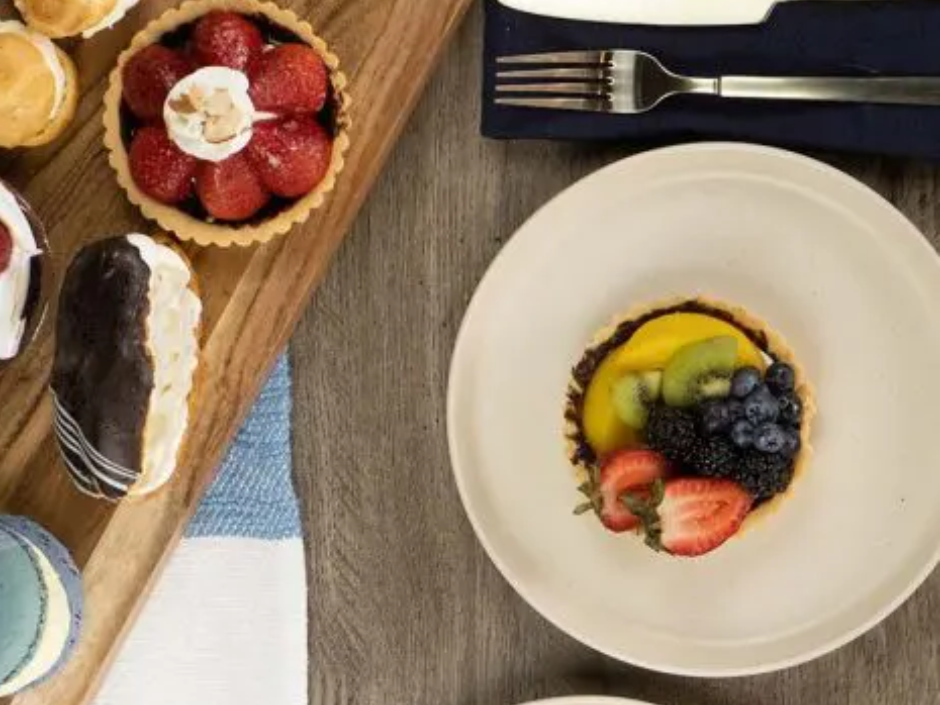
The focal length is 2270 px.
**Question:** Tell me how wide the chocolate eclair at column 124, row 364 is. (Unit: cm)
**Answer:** My estimate is 5.3cm.

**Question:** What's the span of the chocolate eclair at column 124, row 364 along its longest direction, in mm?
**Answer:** It's about 101mm long.

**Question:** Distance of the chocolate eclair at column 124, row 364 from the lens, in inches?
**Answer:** That's 33.6in.

